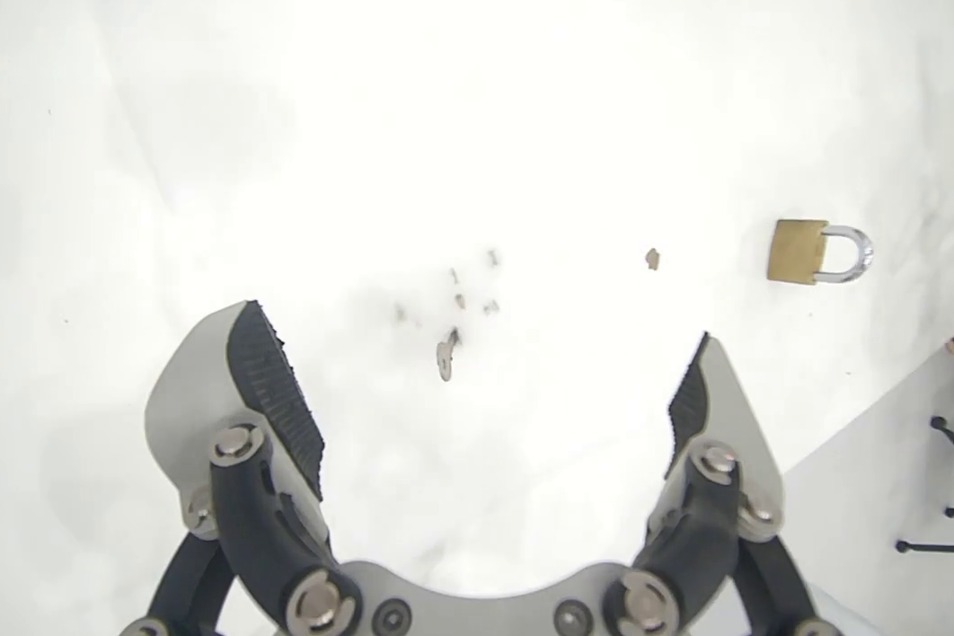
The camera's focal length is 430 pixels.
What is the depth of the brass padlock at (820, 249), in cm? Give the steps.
Real size ≈ 4.1 cm
Edge pixels: (819, 281), (821, 220)
Size in the image = √((821 - 819)² + (281 - 220)²) = 61 px
Distance from the camera = focal length · real size / size in the image = 430 · 4.1 / 61 = 28.9 cm
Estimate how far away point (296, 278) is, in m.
0.192
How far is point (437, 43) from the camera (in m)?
0.195
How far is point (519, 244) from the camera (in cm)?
23.2
